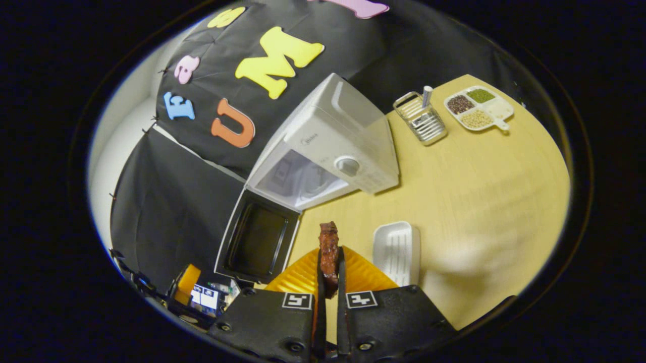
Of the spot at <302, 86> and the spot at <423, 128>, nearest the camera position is the spot at <423, 128>.
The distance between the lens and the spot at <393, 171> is 29.5cm.
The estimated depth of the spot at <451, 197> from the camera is 22.0cm.
